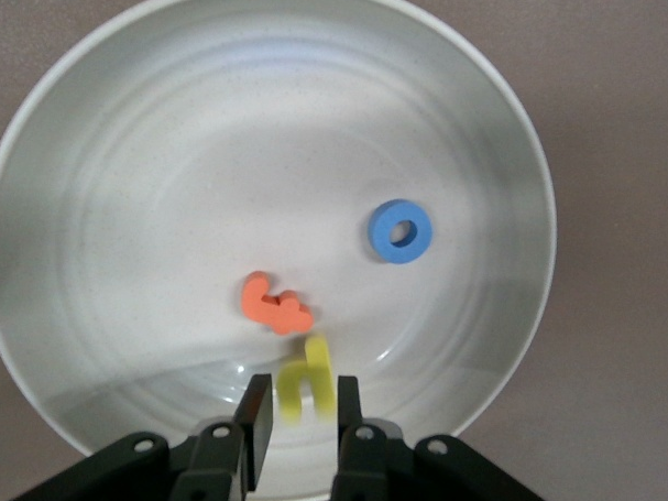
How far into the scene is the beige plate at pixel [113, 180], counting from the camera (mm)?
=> Looks like 144 millimeters.
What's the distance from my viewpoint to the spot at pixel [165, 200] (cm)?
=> Maybe 15.2 centimeters.
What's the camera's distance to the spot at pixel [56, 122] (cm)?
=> Estimated at 12.6 centimeters.
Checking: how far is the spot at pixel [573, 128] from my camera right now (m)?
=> The depth is 0.174 meters.
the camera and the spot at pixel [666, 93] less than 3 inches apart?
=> Nope.
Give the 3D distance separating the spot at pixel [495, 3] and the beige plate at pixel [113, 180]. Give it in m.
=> Estimated: 0.149 meters.
